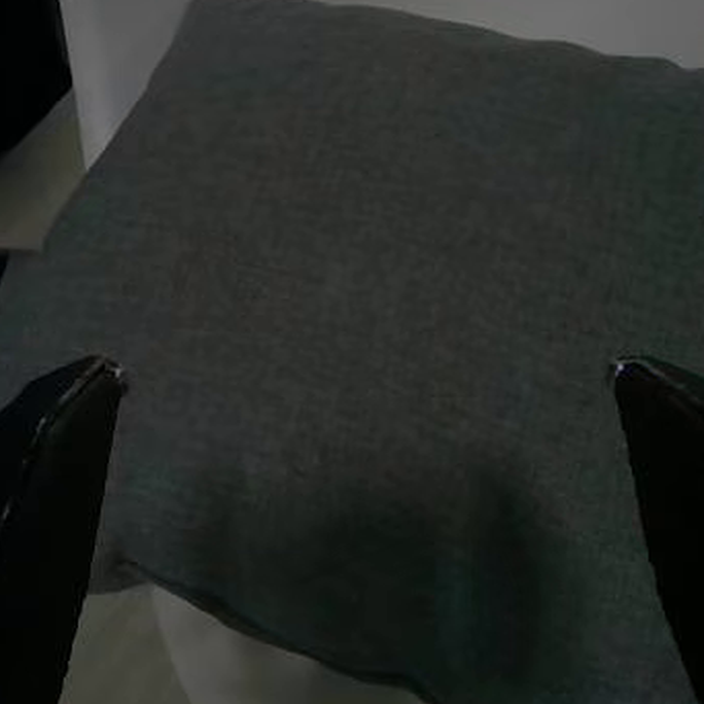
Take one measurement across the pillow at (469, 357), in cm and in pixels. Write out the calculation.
True span ≈ 21.3 cm
Edge pixels: (417, 691), (520, 41)
Apparent span = √((520 - 417)² + (691 - 41)²) = 658 px
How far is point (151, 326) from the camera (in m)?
0.266
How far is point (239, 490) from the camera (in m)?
0.252
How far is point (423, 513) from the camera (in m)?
0.234
